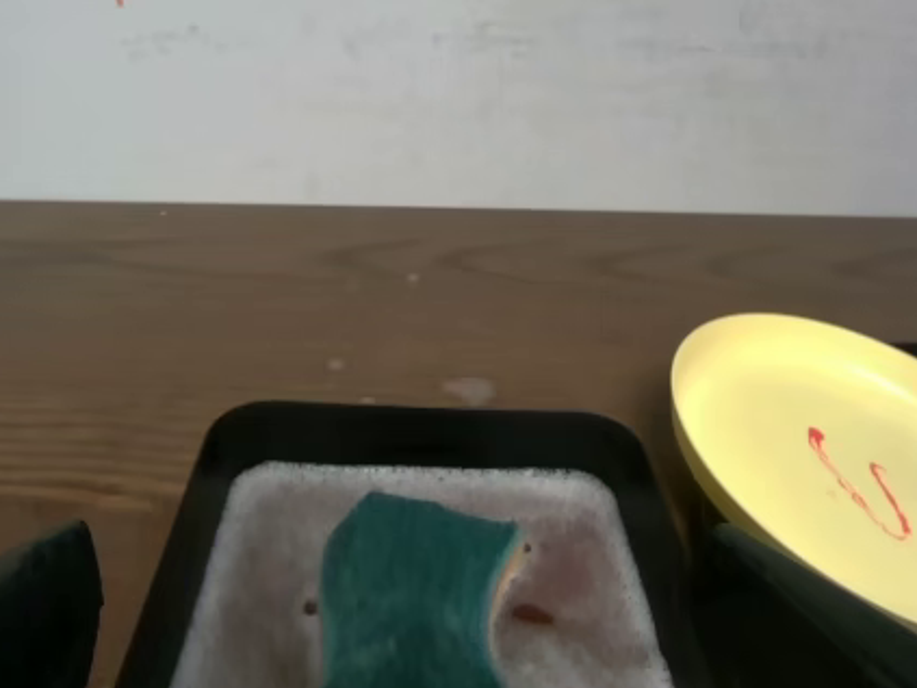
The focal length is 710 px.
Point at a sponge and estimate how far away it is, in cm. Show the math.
Location: (415, 595)
Edge pixels: (321, 594), (489, 612)
Apparent size = √((489 − 321)² + (612 − 594)²) = 169 px
Actual size ≈ 6.0 cm
Distance = focal length × actual size ÷ apparent size = 710 × 6.0 ÷ 169 = 25.2 cm
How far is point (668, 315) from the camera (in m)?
0.469
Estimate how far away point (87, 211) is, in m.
0.591
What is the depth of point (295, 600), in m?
0.273
